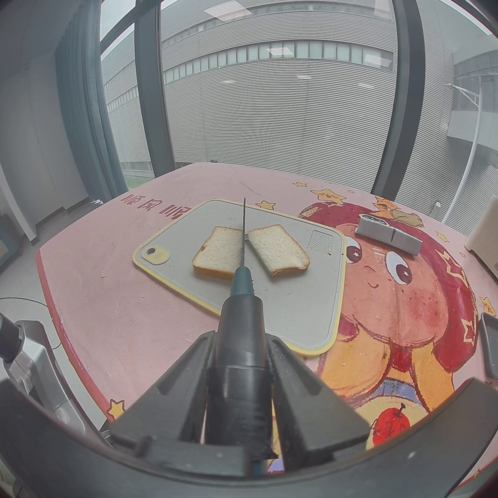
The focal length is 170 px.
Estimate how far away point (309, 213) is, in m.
0.29
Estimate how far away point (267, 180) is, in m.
0.41
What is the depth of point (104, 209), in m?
0.33
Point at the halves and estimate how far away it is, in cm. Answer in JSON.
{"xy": [219, 252], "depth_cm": 19.2}
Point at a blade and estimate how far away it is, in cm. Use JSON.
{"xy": [243, 233], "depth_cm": 21.1}
